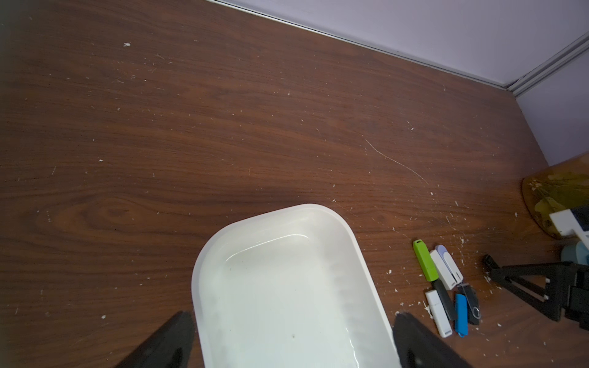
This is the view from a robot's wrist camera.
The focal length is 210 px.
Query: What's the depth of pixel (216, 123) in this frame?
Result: around 30.1 cm
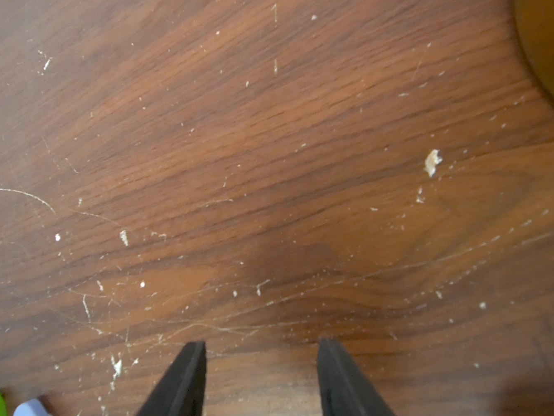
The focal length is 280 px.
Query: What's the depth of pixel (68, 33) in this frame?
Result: around 20.7 cm
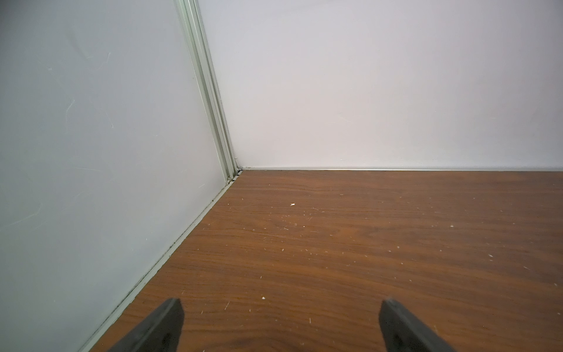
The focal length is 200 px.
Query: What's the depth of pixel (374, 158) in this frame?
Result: around 44.7 cm
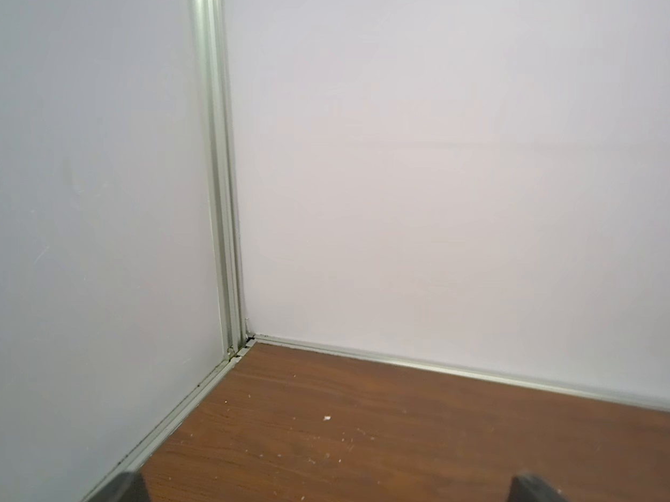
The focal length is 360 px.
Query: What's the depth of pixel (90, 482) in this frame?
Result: around 34.1 cm
